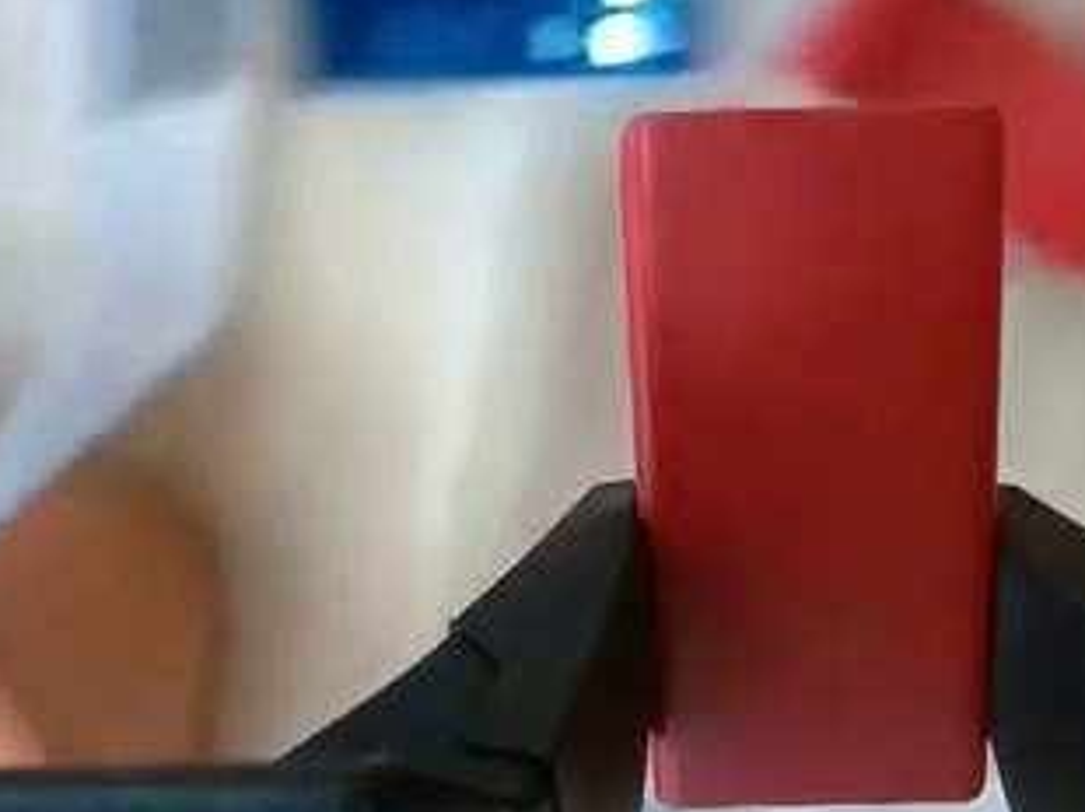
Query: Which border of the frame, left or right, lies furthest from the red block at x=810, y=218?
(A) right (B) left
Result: B
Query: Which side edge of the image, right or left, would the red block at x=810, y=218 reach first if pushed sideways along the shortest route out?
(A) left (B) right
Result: B
